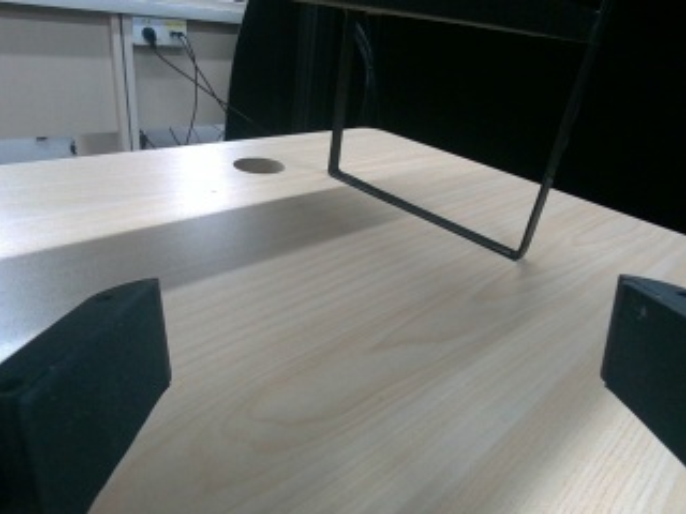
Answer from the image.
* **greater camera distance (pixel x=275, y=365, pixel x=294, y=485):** Pixel x=275, y=365
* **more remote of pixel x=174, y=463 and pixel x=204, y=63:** Pixel x=204, y=63
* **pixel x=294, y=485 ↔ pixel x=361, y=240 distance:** 21 centimeters
